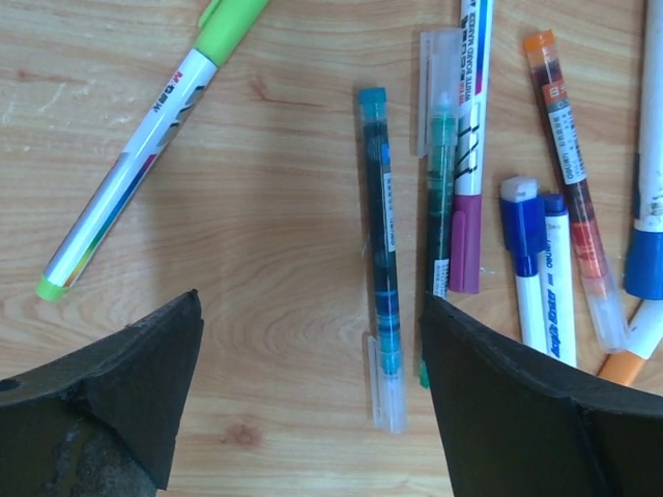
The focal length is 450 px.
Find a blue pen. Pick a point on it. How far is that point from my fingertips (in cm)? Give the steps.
Where the fingertips would meet: pixel (310, 305), depth ≈ 14.9 cm
Blue pen: pixel (384, 344), depth ≈ 18.1 cm
Forward = object depth - fingertip depth = 18.1 - 14.9 = 3.2 cm
Right of the fingertips ≈ 3.0 cm
Down from the fingertips ≈ 2.0 cm
Distance = √(forward² + right² + down²) = √(3.2² + 3.0² + 2.0²) = 4.8 cm
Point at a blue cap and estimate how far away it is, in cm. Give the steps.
Position in the image: (650, 264)
Edge pixels: (646, 298), (653, 232)
Size in pixels = √((653 - 646)² + (298 - 232)²) = 66 px
Physical size ≈ 2.9 cm
Depth = focal length × physical size / size in pixels = 450 × 2.9 / 66 = 19.8 cm
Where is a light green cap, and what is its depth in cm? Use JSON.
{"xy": [220, 38], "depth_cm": 14.2}
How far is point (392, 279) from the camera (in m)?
0.174
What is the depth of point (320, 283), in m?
0.179
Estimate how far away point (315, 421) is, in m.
0.197
